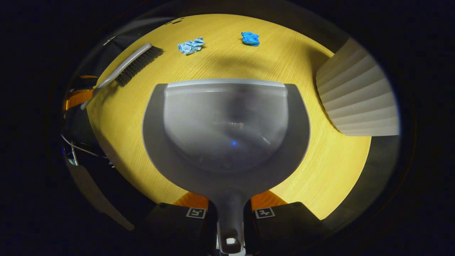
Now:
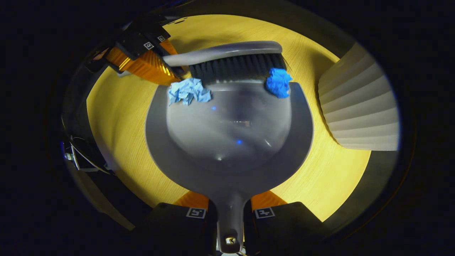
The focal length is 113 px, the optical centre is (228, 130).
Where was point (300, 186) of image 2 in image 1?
[301, 181]
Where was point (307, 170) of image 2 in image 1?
[309, 164]
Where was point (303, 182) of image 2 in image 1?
[305, 177]
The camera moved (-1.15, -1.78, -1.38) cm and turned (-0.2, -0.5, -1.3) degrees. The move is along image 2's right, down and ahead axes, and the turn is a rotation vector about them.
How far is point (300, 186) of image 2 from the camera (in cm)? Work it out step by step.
Same point in image 1: (301, 181)
Lens distortion: too large to triangulate
Depth by eye ≈ 17.2 cm
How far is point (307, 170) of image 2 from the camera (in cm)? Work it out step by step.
Same point in image 1: (309, 164)
Lens distortion: too large to triangulate
Depth by eye ≈ 17.3 cm
